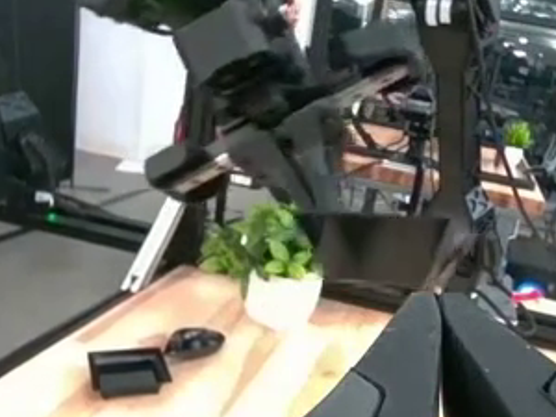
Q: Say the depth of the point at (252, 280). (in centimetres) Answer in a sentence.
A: I'd say 66.3cm.
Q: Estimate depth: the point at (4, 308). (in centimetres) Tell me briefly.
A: Maybe 256.0cm.
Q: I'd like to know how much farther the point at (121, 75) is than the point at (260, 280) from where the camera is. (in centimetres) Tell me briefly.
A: About 353.6cm further away.
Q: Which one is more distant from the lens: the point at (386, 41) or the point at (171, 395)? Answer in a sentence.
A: The point at (171, 395) is more distant.
